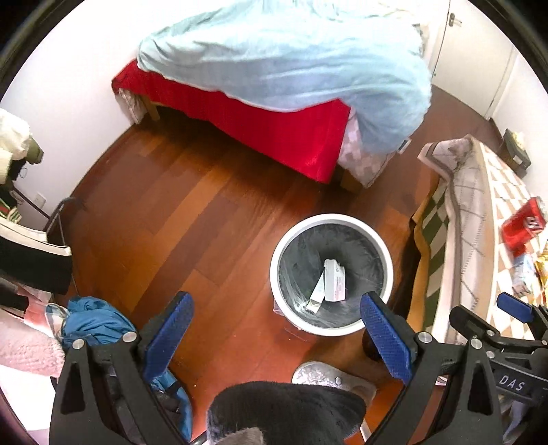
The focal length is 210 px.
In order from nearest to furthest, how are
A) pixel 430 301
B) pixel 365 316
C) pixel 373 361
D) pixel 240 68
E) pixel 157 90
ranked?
pixel 365 316, pixel 430 301, pixel 240 68, pixel 373 361, pixel 157 90

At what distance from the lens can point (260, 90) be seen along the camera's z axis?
0.47 m

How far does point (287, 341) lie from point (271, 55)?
0.79 metres

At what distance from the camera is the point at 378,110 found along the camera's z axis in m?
0.34

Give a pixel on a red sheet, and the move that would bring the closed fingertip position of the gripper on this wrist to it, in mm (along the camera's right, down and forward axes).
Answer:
(267,134), offset (-29, -375, 541)

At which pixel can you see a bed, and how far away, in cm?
(274, 86), 43.7 cm

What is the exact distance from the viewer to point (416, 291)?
0.38 m

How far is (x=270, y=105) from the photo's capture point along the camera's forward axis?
0.49 meters

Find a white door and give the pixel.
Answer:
(469, 58)

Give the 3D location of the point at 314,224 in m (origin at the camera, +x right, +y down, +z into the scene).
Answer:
(0.083, -0.016, 0.446)

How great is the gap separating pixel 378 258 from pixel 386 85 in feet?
1.20

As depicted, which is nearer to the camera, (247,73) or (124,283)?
(247,73)

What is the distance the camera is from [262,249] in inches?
28.10

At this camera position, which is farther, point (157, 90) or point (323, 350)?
point (157, 90)

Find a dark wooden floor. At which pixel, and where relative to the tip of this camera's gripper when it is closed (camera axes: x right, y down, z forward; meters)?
[171,212], offset (-0.437, -0.117, 0.673)

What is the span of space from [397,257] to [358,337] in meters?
0.31

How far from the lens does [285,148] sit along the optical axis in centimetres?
68.1

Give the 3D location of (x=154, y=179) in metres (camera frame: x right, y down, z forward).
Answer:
(-0.603, -0.260, 0.896)

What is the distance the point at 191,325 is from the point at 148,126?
1296mm

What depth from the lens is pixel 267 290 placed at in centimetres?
65.3

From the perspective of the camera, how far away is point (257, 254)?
70.5 cm
